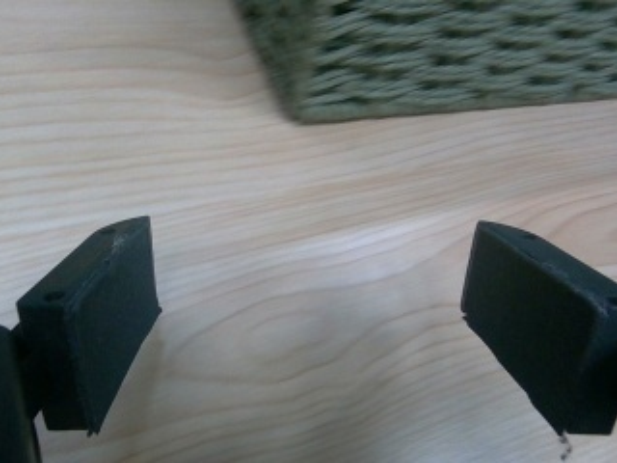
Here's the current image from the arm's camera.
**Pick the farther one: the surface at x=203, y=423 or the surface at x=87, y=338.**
the surface at x=203, y=423

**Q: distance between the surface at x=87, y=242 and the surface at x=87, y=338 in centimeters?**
2.2 cm

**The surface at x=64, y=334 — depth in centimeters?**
Approximately 6.0 cm.

